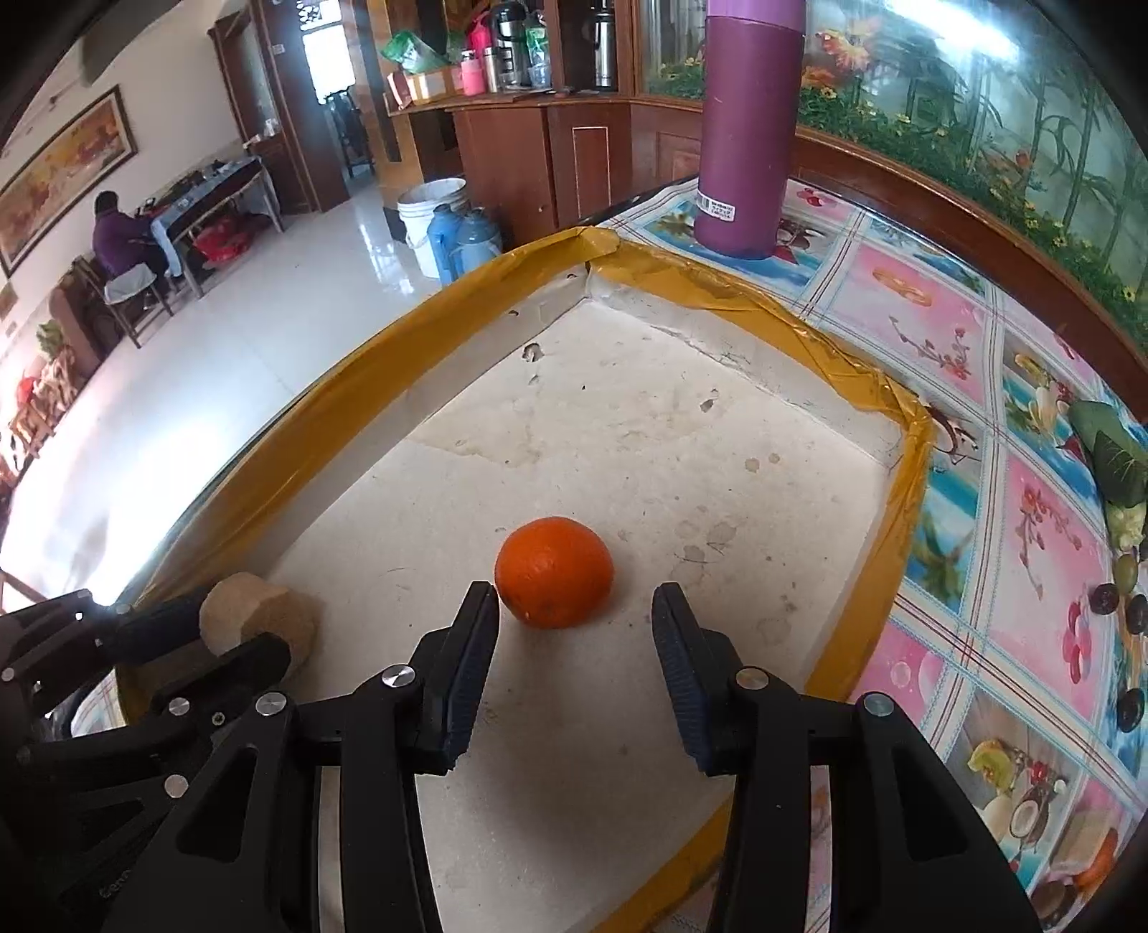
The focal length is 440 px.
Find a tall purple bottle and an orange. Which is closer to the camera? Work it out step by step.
Tall purple bottle: at (747, 130), depth: about 19.1 cm
Orange: at (554, 571), depth: about 12.5 cm
Depths: 12.5 < 19.1
Closer to the camera: orange
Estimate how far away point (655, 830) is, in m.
0.100
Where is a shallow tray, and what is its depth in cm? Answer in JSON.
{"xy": [905, 503], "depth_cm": 11.6}
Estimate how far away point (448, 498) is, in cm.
16.9
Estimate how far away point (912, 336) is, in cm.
21.7
